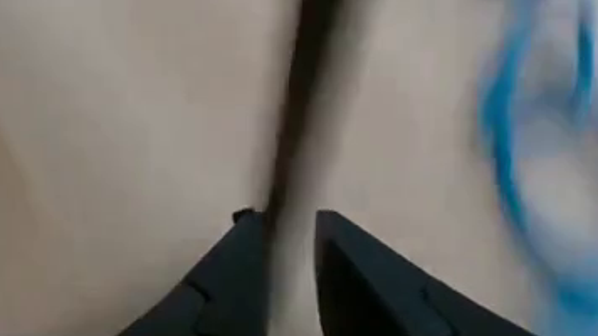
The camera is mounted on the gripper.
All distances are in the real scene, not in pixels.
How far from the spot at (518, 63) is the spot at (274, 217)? roughly 3.9 in
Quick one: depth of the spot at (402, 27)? About 6.9 in.
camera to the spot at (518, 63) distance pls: Estimated at 7.0 in.
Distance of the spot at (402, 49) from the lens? Depth: 6.6 in.
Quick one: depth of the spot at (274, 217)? 5.1 in, roughly.
